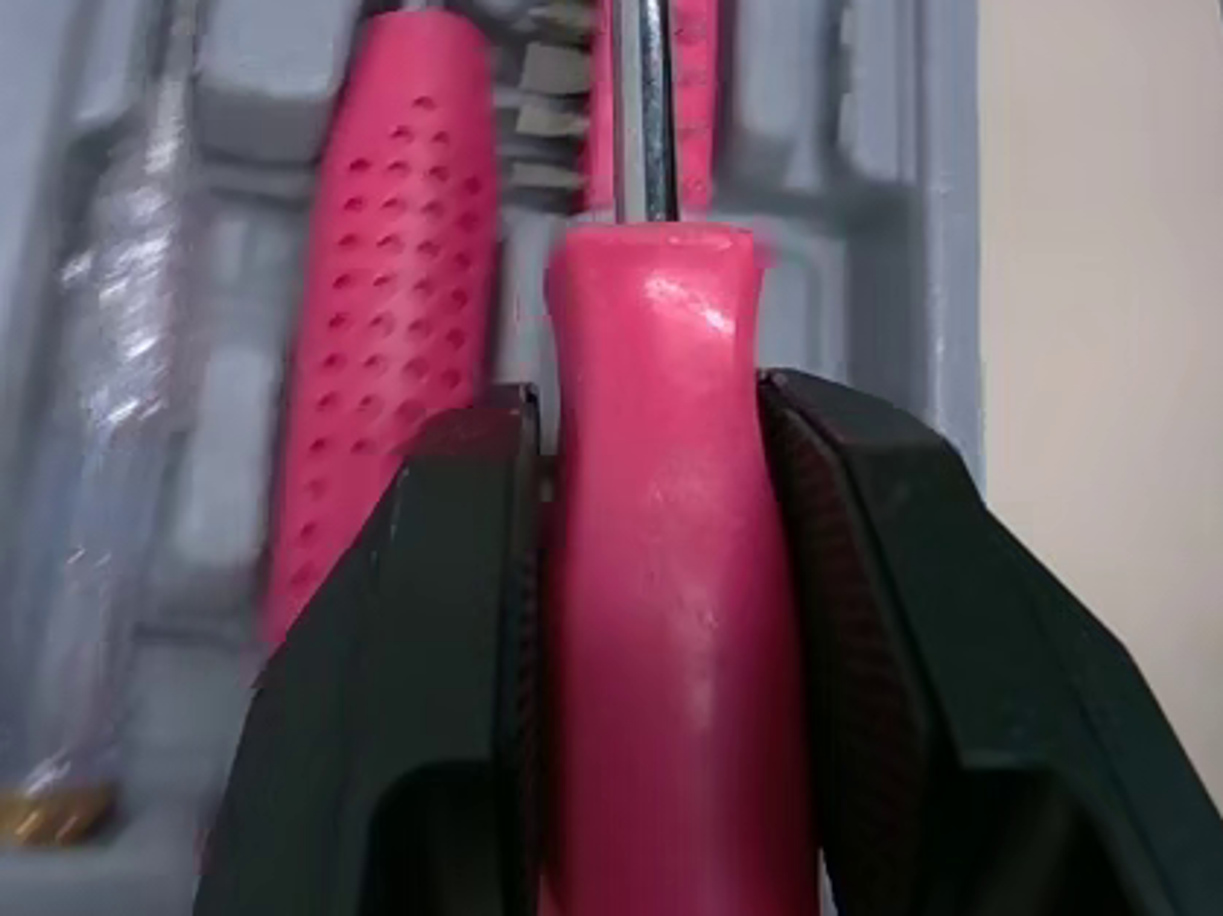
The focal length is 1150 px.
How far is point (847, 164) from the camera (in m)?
0.141
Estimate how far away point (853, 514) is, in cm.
7.1
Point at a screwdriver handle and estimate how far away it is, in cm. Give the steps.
Position in the image: (401, 234)
Opposite edges: (303, 320), (485, 341)
Size in the image = sqrt((485 - 303)^2 + (341 - 320)^2) = 183 px
Real size: about 2.0 cm
Depth = focal length * real size / size in the image = 1150 * 2.0 / 183 = 12.6 cm
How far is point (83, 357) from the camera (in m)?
0.116
